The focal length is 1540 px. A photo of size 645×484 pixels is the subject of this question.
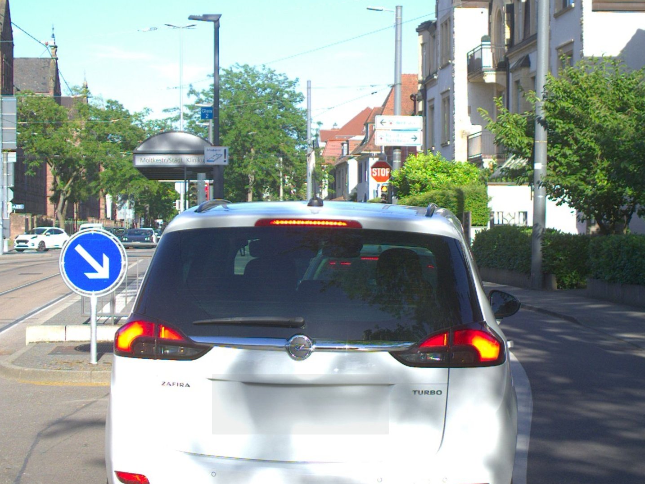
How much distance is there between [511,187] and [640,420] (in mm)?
33529

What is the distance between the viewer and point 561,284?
34681mm

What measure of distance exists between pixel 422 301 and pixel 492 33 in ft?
203

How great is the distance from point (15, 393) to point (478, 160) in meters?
54.1

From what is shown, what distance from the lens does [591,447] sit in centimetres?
1126

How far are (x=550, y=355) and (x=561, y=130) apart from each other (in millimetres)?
17208

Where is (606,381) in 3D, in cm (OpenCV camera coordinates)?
(289, 141, 1580)

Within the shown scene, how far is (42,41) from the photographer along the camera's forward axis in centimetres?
3459

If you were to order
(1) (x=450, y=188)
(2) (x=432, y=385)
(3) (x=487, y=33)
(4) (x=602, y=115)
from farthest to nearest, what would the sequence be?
(3) (x=487, y=33) → (1) (x=450, y=188) → (4) (x=602, y=115) → (2) (x=432, y=385)

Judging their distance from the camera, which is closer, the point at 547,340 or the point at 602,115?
the point at 547,340

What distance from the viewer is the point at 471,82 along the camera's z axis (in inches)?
2638

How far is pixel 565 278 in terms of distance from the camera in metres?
34.3

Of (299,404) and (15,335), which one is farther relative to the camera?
(15,335)

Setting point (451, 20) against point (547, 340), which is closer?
point (547, 340)

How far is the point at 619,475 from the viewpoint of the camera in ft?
32.9

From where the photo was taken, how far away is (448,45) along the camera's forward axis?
74137 mm

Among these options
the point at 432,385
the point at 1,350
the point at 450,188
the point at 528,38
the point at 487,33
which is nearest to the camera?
the point at 432,385

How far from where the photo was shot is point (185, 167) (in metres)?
32.8

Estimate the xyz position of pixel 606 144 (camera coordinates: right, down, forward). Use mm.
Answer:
(6132, -2081, 33475)

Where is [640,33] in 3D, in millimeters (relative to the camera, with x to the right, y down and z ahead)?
(10230, -6642, 49844)

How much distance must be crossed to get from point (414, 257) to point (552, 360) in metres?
12.0

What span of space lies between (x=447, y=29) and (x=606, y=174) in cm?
3938

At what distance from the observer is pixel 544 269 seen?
119 feet
